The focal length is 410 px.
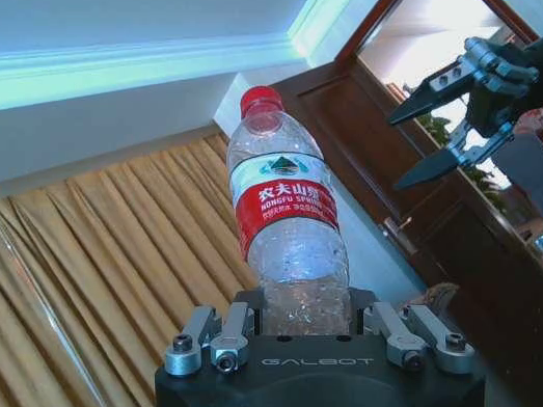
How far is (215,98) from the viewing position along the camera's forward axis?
8.765ft

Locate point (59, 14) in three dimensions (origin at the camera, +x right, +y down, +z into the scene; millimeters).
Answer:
(-890, -797, 1738)

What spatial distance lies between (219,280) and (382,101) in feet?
5.277

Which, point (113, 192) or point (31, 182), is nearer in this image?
point (31, 182)

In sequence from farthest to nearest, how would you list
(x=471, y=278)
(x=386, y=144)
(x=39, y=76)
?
(x=386, y=144)
(x=471, y=278)
(x=39, y=76)

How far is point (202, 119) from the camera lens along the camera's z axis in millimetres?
2825

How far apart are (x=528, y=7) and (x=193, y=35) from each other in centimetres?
178.7

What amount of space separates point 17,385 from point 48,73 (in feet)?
4.571

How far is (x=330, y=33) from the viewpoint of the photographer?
3.001m

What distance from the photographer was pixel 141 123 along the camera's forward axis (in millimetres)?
2370

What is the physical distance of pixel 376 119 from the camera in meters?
2.635

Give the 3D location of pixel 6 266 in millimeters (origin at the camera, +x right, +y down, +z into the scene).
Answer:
(-1329, 317, 2078)

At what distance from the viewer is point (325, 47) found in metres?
3.070

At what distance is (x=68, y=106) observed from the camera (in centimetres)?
186.0

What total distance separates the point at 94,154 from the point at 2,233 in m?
0.621

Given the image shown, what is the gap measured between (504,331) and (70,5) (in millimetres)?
2567

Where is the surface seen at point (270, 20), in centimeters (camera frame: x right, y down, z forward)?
(-0.6, -125.1, 279.2)

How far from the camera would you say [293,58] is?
2.966m

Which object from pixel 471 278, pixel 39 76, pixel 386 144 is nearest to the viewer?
pixel 39 76

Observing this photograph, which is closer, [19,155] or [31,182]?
[19,155]

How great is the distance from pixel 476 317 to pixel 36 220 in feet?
7.961

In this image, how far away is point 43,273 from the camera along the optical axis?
2.147 meters

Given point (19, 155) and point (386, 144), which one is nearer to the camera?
point (19, 155)
